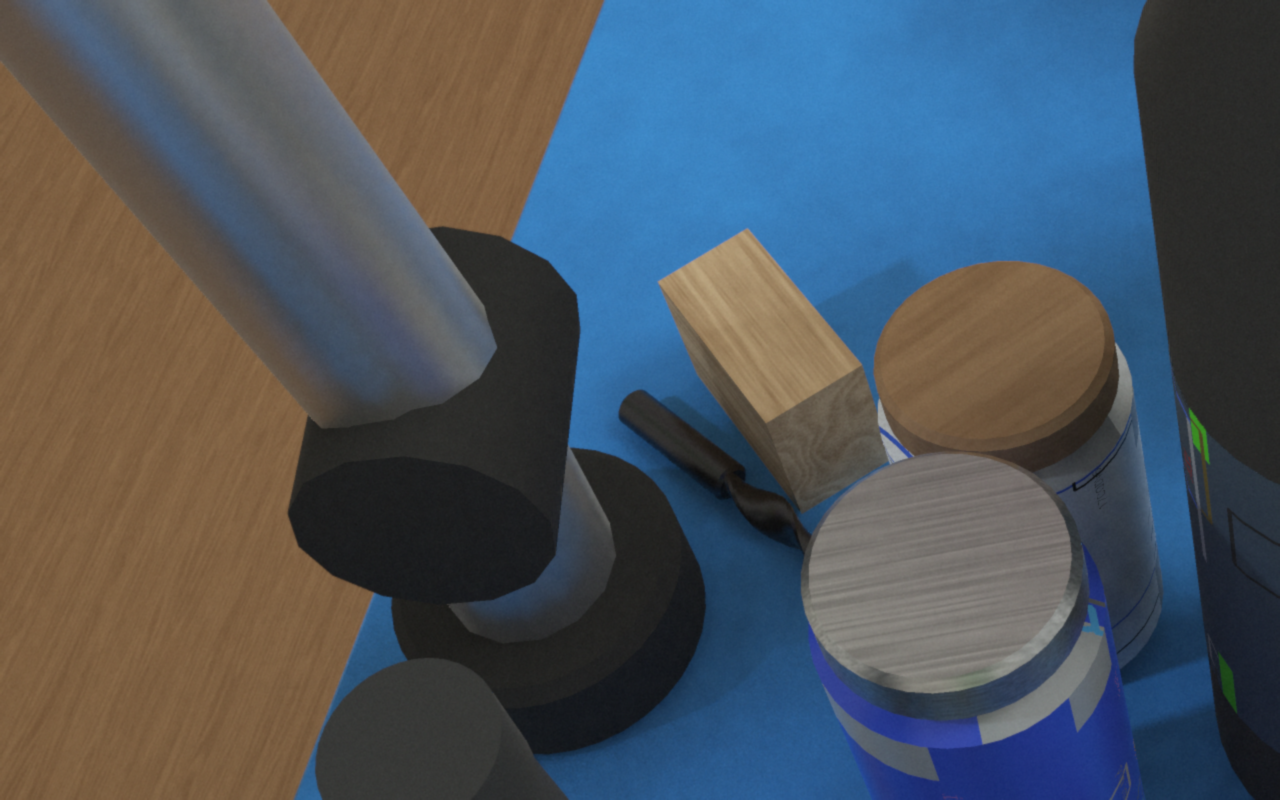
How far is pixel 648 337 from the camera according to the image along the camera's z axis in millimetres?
652

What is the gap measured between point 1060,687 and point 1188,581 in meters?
0.167

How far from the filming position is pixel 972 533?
1.305 feet

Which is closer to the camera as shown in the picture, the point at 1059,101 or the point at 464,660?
the point at 464,660

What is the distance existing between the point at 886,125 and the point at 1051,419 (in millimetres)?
250

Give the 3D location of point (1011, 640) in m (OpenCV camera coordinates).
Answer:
(0.070, 0.045, 0.381)

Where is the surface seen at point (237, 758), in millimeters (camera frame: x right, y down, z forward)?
(-332, 296, 1670)

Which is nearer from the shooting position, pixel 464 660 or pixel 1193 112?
pixel 1193 112

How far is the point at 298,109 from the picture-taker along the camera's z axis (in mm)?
420

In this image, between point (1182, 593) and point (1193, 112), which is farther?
point (1182, 593)

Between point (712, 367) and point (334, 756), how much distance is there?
0.303 meters

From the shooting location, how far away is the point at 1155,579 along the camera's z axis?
52.3 cm

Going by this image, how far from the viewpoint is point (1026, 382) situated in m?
0.457

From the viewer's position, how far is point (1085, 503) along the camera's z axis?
0.469m

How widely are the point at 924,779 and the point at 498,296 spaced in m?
0.165

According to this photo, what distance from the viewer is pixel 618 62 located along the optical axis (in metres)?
0.736

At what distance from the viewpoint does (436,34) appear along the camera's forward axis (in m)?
2.163
